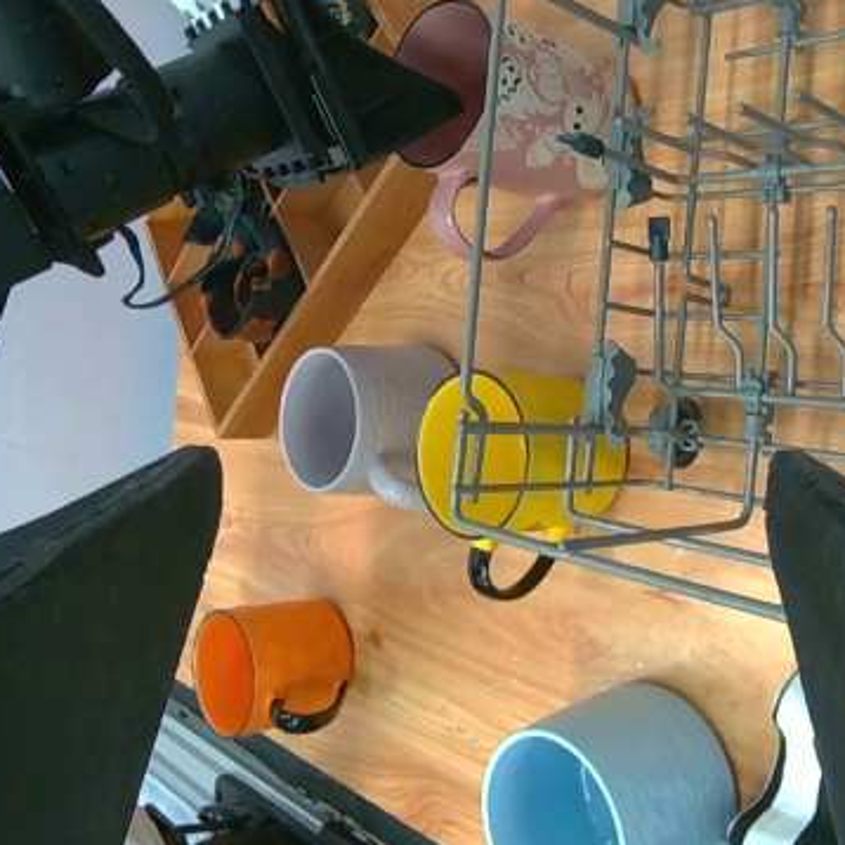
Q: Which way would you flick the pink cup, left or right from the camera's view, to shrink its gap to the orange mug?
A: left
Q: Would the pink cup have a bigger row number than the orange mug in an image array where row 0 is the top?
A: no
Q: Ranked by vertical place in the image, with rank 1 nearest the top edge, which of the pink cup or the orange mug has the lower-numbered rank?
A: the pink cup
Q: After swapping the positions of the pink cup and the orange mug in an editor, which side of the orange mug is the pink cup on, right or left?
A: left
